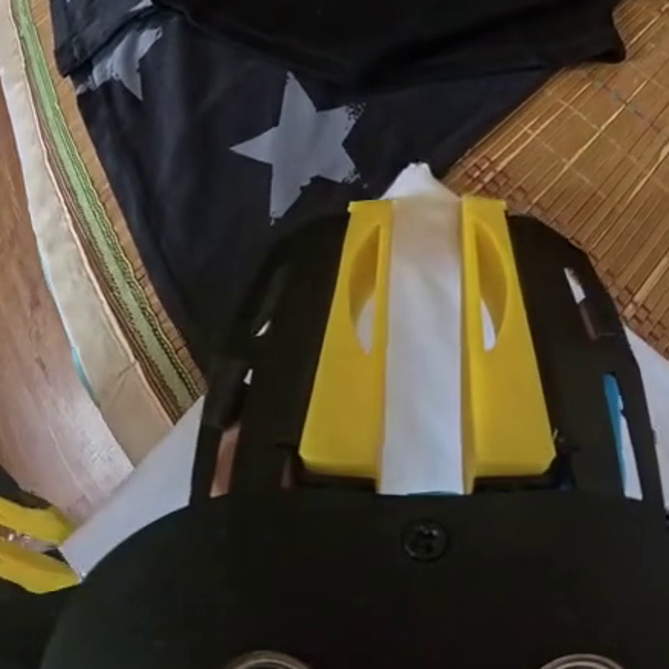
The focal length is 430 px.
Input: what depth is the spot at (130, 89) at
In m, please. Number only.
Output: 0.236
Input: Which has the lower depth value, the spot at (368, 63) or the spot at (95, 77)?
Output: spot at (368, 63)
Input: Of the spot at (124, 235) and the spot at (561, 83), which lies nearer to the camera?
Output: spot at (561, 83)
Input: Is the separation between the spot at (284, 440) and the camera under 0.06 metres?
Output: Nope.
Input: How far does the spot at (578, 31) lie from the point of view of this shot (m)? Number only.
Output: 0.169
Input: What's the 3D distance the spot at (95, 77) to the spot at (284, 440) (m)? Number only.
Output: 0.300
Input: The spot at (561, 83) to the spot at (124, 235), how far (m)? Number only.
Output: 0.261
